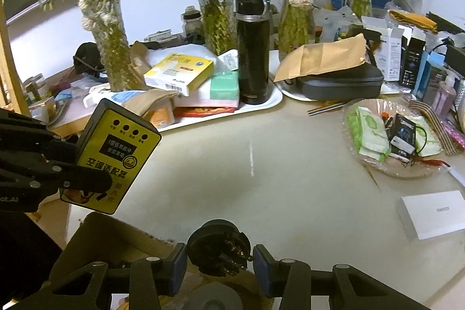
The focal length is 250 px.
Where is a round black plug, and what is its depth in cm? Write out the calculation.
Location: (221, 247)
Edges: (199, 271), (239, 231)
Size in pixels = √((239 − 199)² + (271 − 231)²) = 57 px
Physical size ≈ 3.3 cm
Distance from the camera = focal length × physical size / size in pixels = 250 × 3.3 / 57 = 14.5 cm
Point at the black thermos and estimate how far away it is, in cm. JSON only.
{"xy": [252, 49], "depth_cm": 42.3}
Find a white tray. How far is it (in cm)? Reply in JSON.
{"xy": [270, 100], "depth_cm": 51.6}
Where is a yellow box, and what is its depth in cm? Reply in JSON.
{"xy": [179, 74], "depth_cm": 45.1}
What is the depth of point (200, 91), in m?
0.47
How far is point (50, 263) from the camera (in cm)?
38.5
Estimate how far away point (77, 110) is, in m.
0.77
